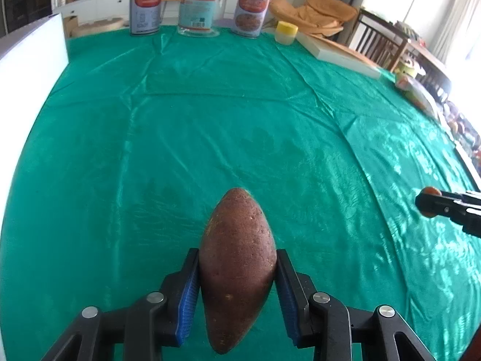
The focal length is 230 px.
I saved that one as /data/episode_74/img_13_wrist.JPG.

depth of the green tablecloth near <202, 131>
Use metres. Measured from the camera, the green tablecloth near <202, 131> is 0.203 m away.
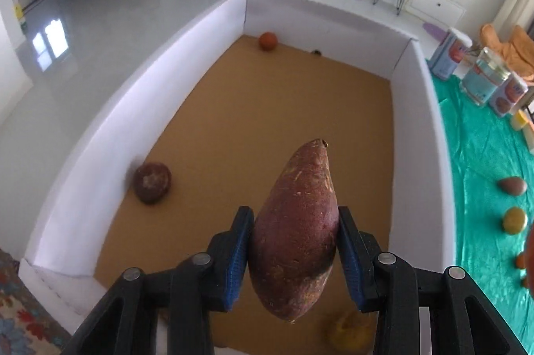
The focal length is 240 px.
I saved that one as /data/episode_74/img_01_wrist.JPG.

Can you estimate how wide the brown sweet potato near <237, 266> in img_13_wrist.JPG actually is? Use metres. The width of the brown sweet potato near <237, 266> in img_13_wrist.JPG is 0.036 m.
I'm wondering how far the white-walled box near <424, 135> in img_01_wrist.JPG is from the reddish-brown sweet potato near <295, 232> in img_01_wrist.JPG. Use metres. The segment joining the reddish-brown sweet potato near <295, 232> in img_01_wrist.JPG and the white-walled box near <424, 135> in img_01_wrist.JPG has a length of 0.200 m.
